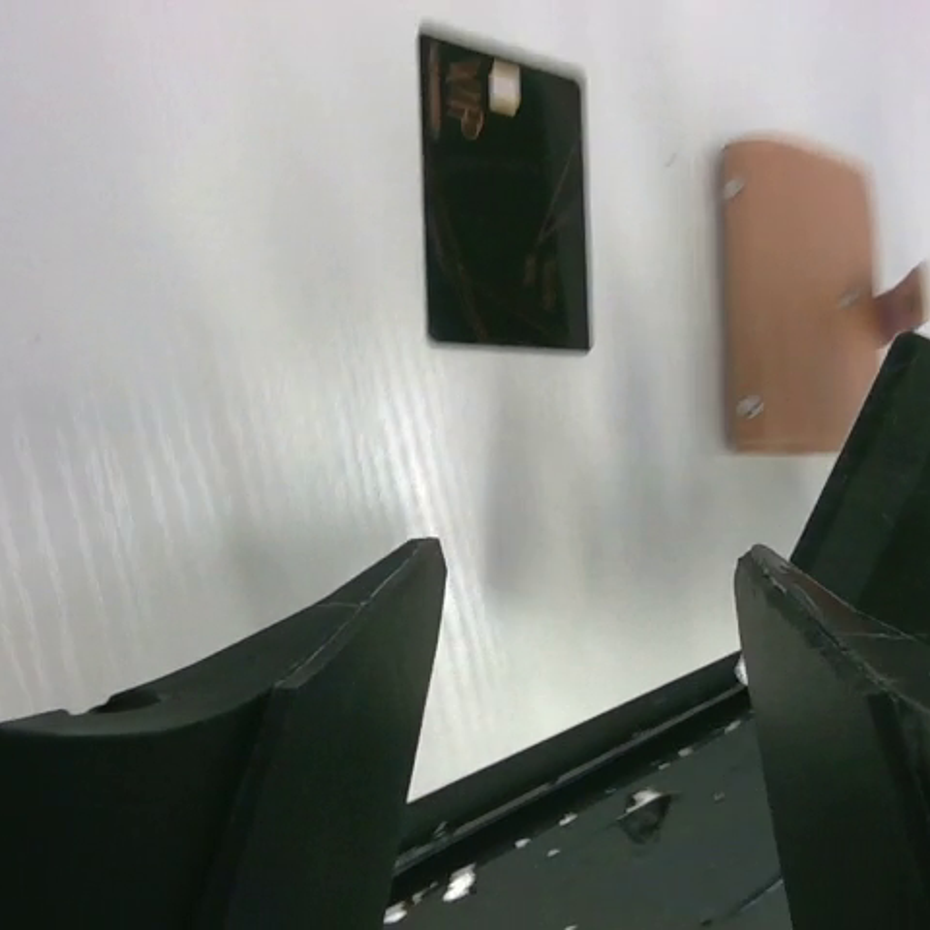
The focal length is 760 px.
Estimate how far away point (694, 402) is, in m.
0.256
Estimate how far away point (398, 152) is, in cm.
19.7
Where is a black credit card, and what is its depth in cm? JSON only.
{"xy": [502, 117], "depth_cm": 21.5}
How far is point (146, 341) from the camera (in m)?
0.164
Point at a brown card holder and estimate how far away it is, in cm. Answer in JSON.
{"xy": [812, 328], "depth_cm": 26.5}
